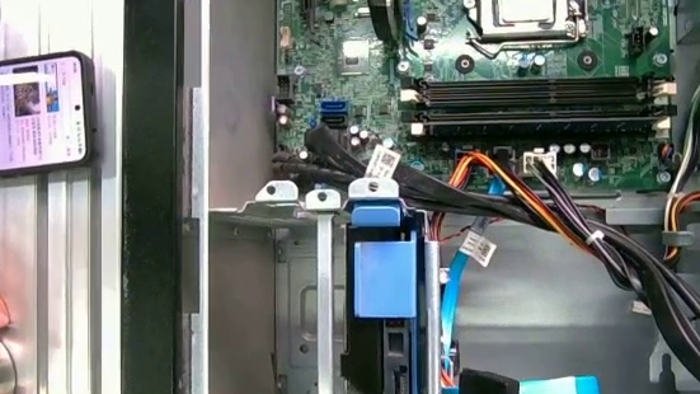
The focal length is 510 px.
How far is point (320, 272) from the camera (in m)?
0.18
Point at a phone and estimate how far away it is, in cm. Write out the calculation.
Position in the image: (38, 97)
Endpoints: (34, 58), (39, 172)
Size in pixels = √((39 − 34)² + (172 − 58)²) = 114 px
Actual size ≈ 7.8 cm
Depth = focal length × actual size ÷ size in pixels = 510 × 7.8 ÷ 114 = 34.9 cm
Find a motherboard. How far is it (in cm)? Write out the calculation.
Position in the image: (436, 42)
Endpoints: (278, 57), (671, 57)
Size in pixels = 671 − 278 = 393 px
Actual size ≈ 24.2 cm
Depth = focal length × actual size ÷ size in pixels = 510 × 24.2 ÷ 393 = 31.4 cm
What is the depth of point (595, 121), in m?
0.28
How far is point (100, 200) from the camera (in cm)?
34.8
